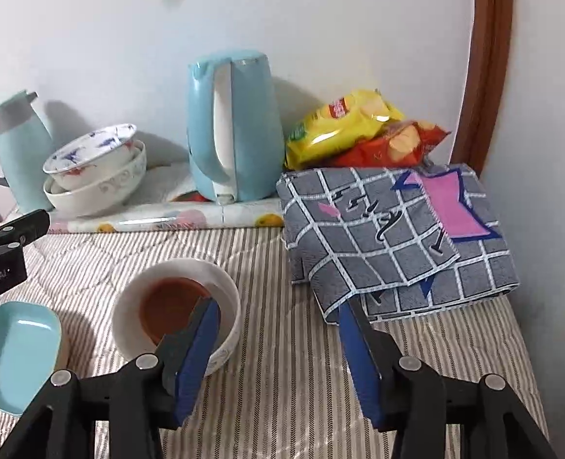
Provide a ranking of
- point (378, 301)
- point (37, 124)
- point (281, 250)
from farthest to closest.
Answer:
point (37, 124) → point (281, 250) → point (378, 301)

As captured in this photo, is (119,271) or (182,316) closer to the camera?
(182,316)

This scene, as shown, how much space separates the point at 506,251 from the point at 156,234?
0.460 m

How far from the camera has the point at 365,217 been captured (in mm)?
331

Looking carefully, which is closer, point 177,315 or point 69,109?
point 177,315

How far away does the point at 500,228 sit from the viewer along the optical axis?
30.0 centimetres

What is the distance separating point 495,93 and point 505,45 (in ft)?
0.315

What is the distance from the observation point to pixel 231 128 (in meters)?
0.351

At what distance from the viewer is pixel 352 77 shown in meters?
0.453

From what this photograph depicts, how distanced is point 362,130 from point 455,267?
222 millimetres

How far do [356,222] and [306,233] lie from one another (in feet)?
0.214

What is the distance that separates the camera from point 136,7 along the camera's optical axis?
352mm

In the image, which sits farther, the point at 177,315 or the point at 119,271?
the point at 119,271

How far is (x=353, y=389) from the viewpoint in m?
0.240

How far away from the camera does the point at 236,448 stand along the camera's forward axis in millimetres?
203

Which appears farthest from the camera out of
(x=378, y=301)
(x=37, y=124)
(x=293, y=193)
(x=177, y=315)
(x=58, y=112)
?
(x=58, y=112)

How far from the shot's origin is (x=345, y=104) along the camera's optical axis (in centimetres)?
42.6

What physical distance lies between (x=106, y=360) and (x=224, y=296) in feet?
0.517

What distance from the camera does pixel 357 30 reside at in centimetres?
39.8

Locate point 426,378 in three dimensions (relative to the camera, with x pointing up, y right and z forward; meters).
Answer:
(-0.041, 0.040, 0.069)

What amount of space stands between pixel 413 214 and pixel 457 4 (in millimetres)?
402

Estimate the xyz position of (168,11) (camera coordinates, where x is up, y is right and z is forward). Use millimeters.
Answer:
(354, -183, 366)

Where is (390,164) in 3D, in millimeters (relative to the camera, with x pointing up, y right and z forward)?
(83, 139, 361)
